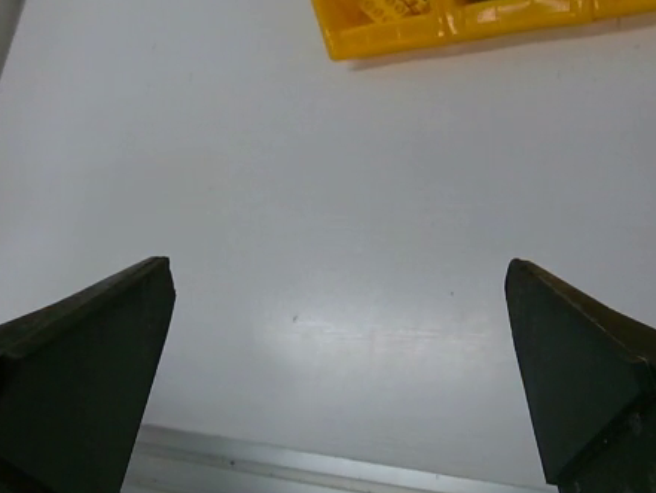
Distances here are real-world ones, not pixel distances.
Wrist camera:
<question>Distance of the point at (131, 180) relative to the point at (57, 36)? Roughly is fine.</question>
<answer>31 centimetres</answer>
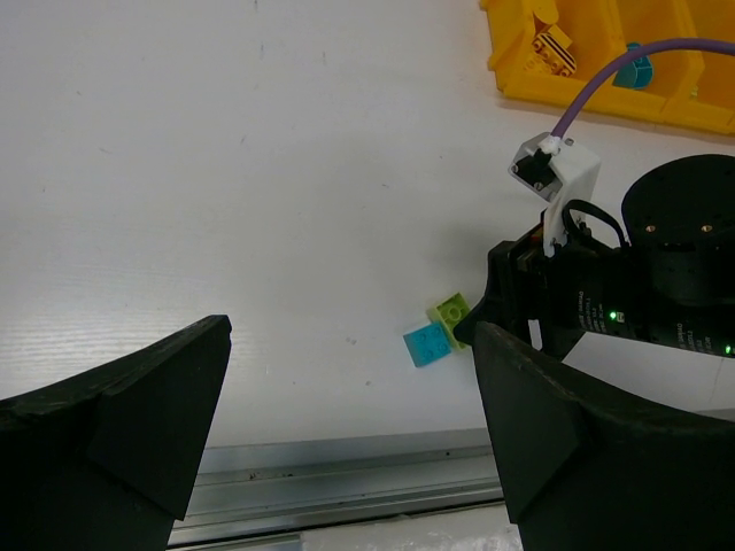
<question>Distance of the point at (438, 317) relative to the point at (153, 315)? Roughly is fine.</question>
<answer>24 centimetres</answer>
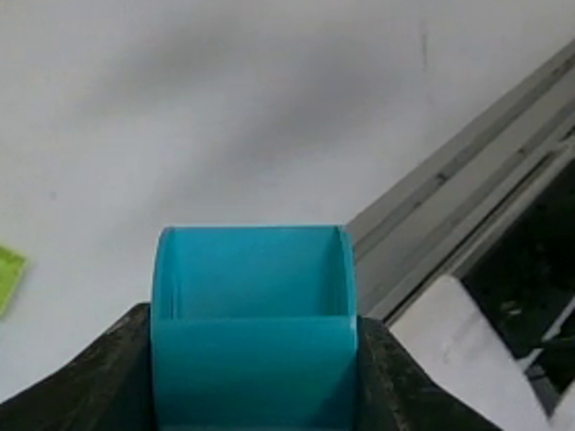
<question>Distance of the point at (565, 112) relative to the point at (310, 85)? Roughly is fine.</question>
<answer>28 centimetres</answer>
